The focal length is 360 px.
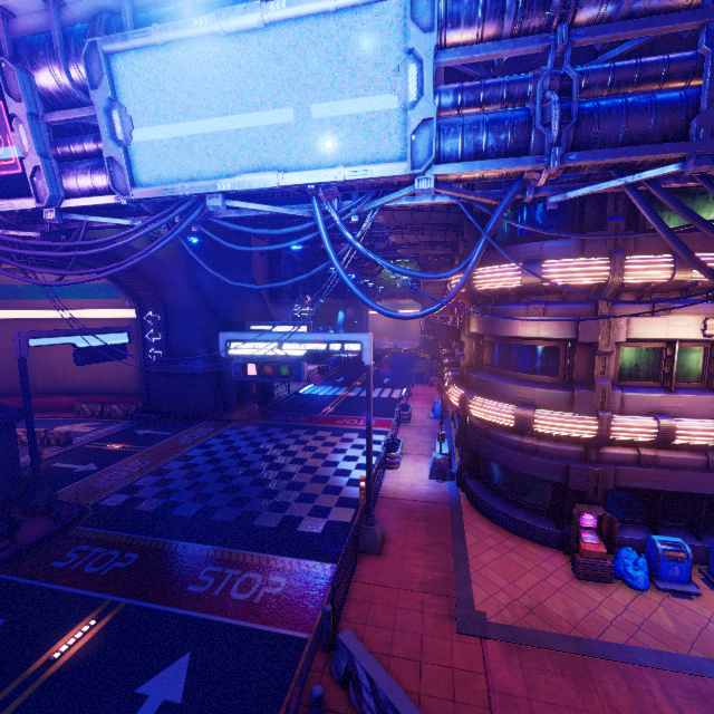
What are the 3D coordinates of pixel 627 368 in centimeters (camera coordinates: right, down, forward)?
(872, 38, 1151)

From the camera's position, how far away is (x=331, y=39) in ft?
21.8

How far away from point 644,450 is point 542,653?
6.90m

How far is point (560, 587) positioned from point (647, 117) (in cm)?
1171

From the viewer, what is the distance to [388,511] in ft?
46.8

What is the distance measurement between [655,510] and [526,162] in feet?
38.7

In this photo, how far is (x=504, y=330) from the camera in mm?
12406

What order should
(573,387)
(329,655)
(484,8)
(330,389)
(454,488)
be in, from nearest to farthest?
(484,8)
(329,655)
(573,387)
(454,488)
(330,389)

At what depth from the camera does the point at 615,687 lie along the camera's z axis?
7.52 m

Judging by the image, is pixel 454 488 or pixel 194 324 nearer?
pixel 454 488

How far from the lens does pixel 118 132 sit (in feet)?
26.1

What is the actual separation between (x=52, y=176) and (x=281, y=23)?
6.62 meters

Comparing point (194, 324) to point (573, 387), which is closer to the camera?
point (573, 387)

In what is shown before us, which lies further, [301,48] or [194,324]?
[194,324]

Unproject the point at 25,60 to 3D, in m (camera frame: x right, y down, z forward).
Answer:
(-8.11, -7.24, 8.73)

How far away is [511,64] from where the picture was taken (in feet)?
37.7

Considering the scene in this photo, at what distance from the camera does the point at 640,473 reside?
11.2m

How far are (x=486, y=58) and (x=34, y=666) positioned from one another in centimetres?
1661

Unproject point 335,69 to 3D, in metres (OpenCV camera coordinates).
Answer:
(-0.41, -5.46, 6.78)

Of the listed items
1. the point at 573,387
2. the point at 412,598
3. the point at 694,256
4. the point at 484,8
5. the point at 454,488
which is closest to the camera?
the point at 484,8

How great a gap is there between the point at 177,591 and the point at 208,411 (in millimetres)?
18909

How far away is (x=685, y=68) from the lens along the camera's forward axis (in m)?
7.19

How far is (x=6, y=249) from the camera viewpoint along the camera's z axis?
10.6 m
